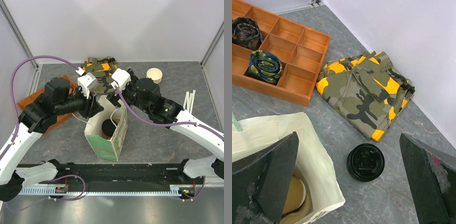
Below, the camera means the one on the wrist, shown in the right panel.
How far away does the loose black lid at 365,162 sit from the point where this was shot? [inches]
Depth: 18.3 in.
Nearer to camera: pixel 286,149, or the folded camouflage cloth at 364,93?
That would be pixel 286,149.
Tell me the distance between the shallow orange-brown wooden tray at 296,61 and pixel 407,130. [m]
Estimated: 0.423 m.
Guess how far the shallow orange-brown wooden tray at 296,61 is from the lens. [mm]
The camera is 581 mm from the shallow orange-brown wooden tray at 296,61.
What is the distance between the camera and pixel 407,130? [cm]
Depth: 59.8 cm.
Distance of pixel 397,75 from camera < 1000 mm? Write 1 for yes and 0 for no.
1
